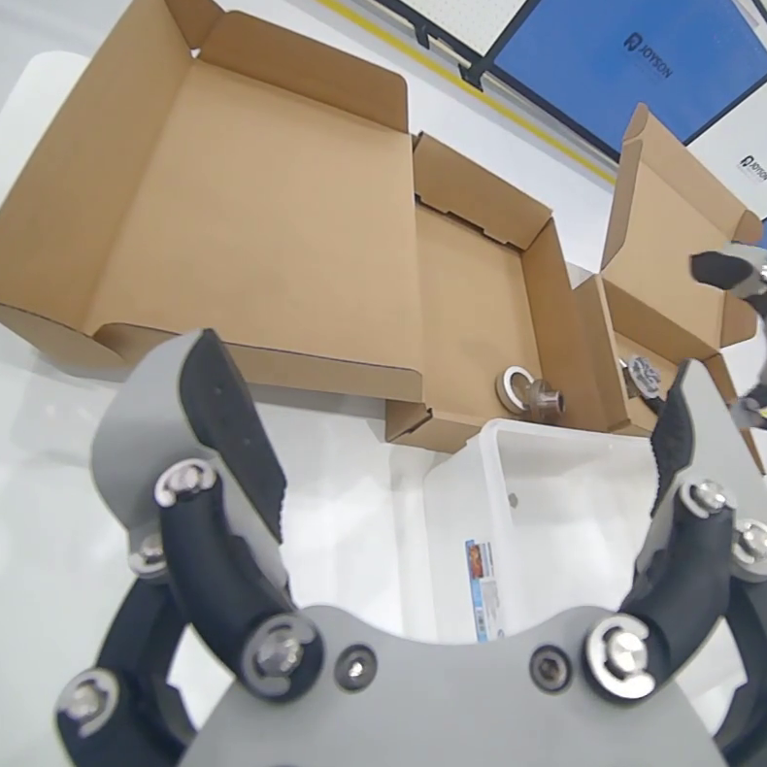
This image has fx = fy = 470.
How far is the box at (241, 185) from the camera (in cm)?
33.9
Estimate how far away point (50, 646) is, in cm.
21.2
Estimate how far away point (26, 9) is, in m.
1.081
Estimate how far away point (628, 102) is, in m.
2.671
